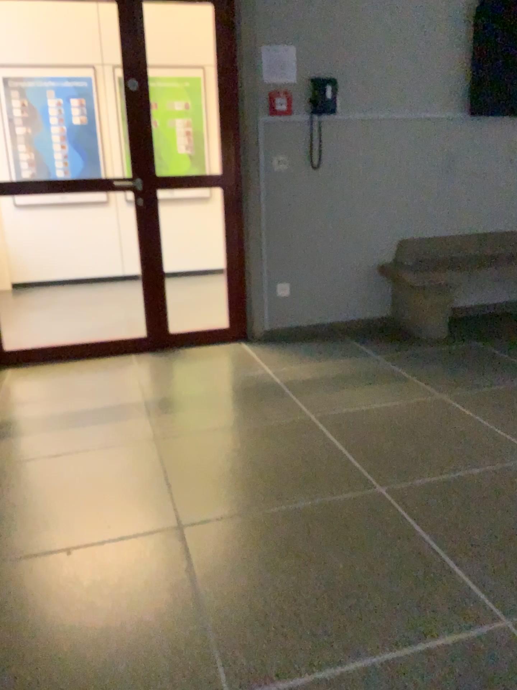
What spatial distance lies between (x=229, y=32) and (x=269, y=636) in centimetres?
330

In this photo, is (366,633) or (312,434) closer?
(366,633)

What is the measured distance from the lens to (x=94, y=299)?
373cm

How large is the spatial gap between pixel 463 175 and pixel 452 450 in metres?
2.48

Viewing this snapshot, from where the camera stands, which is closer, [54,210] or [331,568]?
[331,568]

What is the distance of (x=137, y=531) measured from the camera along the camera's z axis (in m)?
1.85

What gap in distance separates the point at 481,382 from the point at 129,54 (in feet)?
8.90

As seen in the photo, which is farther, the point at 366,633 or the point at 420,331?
the point at 420,331

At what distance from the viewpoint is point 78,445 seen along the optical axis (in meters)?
2.46

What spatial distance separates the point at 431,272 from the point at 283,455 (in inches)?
75.4

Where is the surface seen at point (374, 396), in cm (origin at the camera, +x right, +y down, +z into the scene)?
(59, 29, 290)

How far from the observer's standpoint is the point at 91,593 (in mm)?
1581

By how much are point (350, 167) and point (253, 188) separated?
2.21 ft

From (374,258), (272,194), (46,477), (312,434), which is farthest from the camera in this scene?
(374,258)

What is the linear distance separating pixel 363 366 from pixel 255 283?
985mm

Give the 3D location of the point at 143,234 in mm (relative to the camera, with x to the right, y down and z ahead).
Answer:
(-719, -645, 3631)

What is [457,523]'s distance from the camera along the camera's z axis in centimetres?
186

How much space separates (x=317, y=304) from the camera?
4.03 m

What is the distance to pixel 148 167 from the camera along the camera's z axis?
356cm

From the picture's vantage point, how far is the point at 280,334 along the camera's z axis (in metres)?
3.97

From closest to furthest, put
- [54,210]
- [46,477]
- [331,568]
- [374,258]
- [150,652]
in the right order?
[150,652] < [331,568] < [46,477] < [54,210] < [374,258]

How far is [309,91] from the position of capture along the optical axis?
362 centimetres

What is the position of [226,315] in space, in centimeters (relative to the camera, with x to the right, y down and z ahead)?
(-21, -15, 397)
